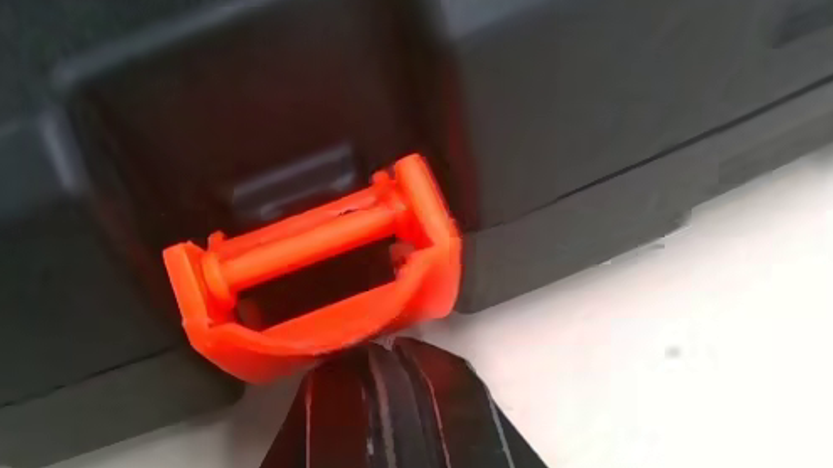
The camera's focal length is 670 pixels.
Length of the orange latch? around 2.9 cm
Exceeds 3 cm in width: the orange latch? no
